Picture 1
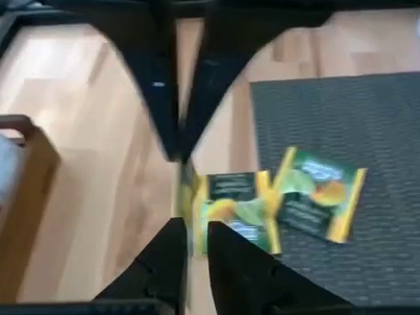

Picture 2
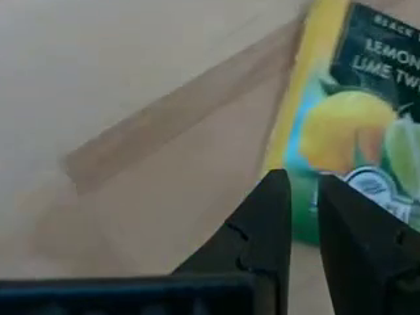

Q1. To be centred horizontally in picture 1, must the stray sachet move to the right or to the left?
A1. left

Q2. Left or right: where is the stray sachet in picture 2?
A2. right

